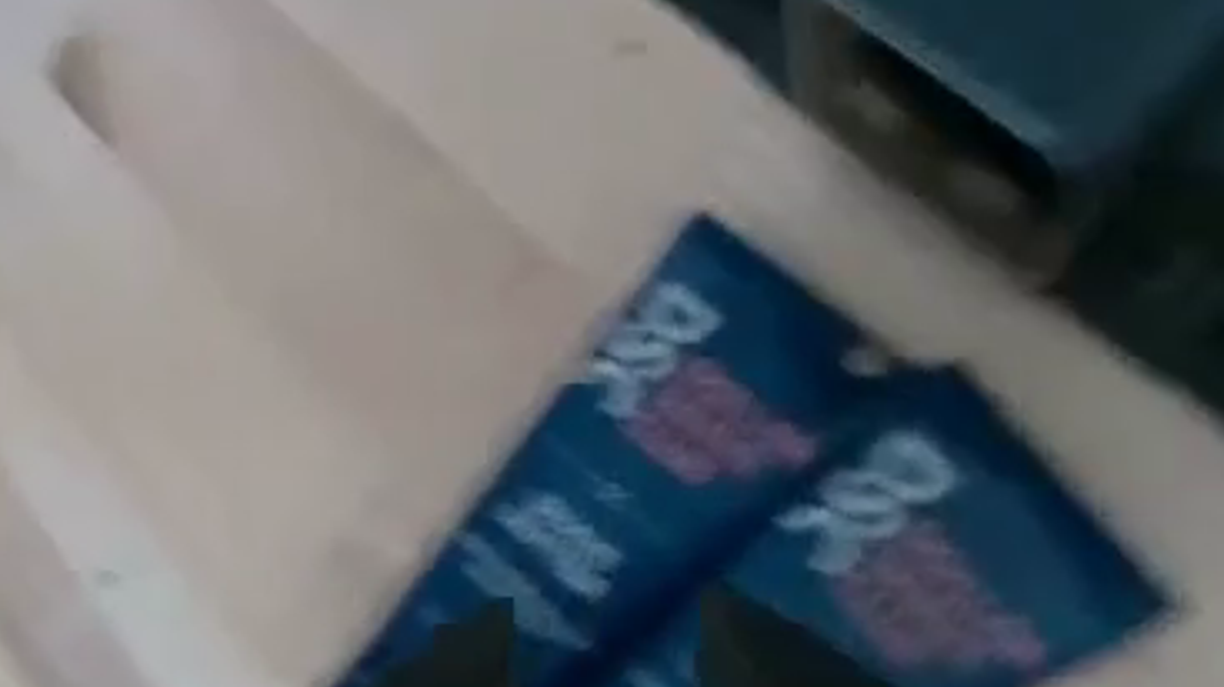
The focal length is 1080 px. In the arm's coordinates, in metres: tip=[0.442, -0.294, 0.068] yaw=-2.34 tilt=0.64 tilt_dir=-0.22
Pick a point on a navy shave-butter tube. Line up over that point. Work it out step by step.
Navy shave-butter tube: pixel (668, 451)
Going straight down, the gripper lands at: (716, 629)
Offset right in the image ≈ -0.003 m
Offset up in the image ≈ 0.026 m
Image right, in the arm's axes = (cos(yaw), sin(yaw)) = (cos(-2.34), sin(-2.34)) = (-0.696, -0.718)
Image up, in the arm's axes = (-sin(yaw), cos(yaw)) = (0.718, -0.696)
Move = offset right × image right + offset up × image up = -0.003 × (-0.696, -0.718) + 0.026 × (0.718, -0.696) = (0.021, -0.016) m
New position = tip + move = (0.442, -0.294) + (0.021, -0.016) = (0.463, -0.310) m
Distance to move = √(0.021² + (-0.016)²) = 0.026 m
Lined up already (within 0.02 m)? 0.026 ≥ 0.02, so no
